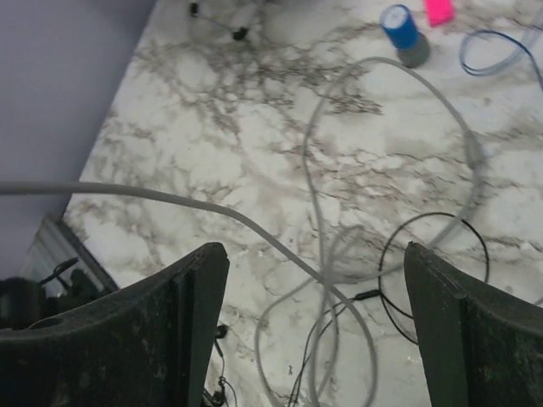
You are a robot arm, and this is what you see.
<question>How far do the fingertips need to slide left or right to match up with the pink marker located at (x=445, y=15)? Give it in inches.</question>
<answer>It's 4.9 in to the right.</answer>
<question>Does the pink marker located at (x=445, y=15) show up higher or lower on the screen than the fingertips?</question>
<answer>The pink marker located at (x=445, y=15) is higher in the photo.</answer>
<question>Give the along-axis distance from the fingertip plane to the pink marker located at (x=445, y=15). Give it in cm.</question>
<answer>About 30.2 cm along the axis.</answer>
